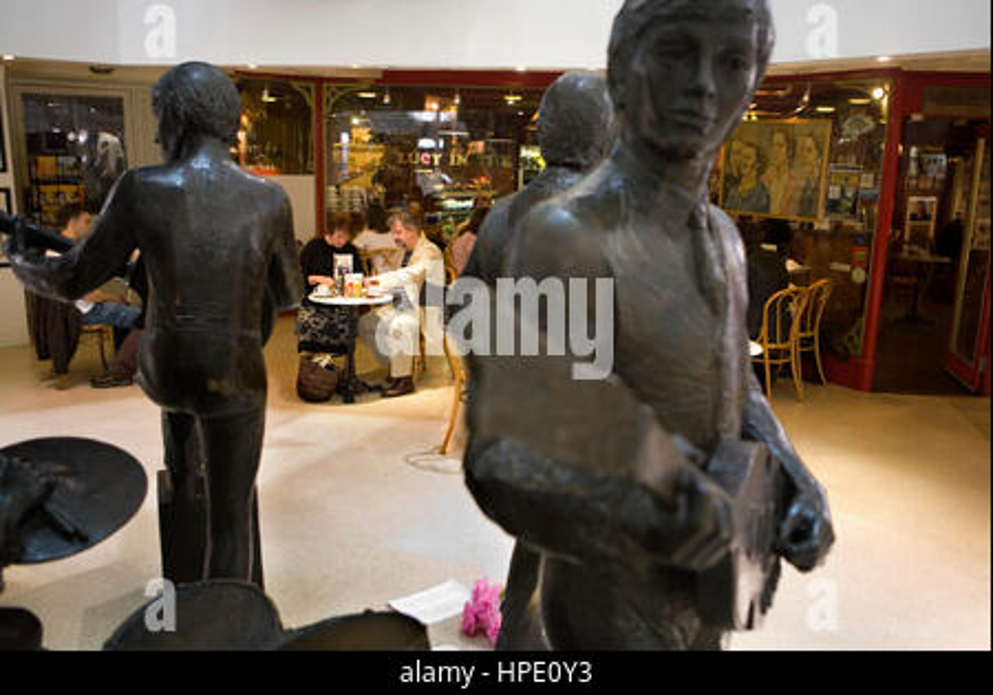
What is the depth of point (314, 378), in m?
6.094
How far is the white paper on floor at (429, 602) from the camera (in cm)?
326.0
